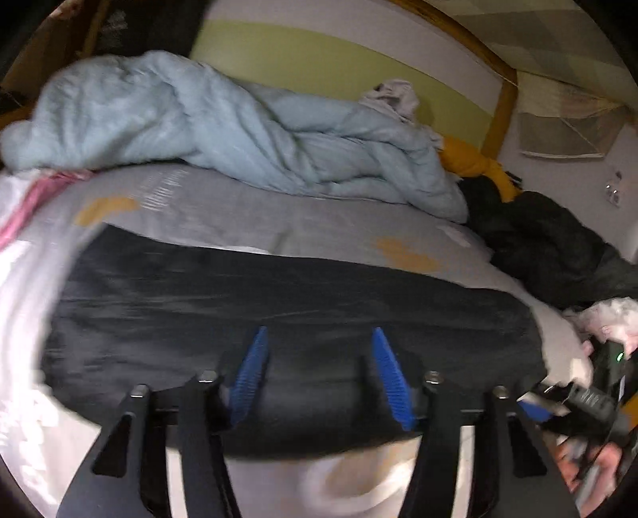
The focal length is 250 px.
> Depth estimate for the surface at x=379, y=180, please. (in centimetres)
From the viewpoint of this photo, the surface at x=379, y=180 is 67.0 cm away.
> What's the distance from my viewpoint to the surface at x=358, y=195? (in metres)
From the lens, the surface at x=358, y=195 is about 0.630 m away.
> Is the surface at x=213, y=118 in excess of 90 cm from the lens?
Nope.
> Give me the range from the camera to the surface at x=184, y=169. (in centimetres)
The camera sees the surface at x=184, y=169 at a depth of 52.1 cm.
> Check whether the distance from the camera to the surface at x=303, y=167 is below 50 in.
Yep.
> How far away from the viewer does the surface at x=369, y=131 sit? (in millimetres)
The z-distance from the camera to the surface at x=369, y=131 is 574 mm.
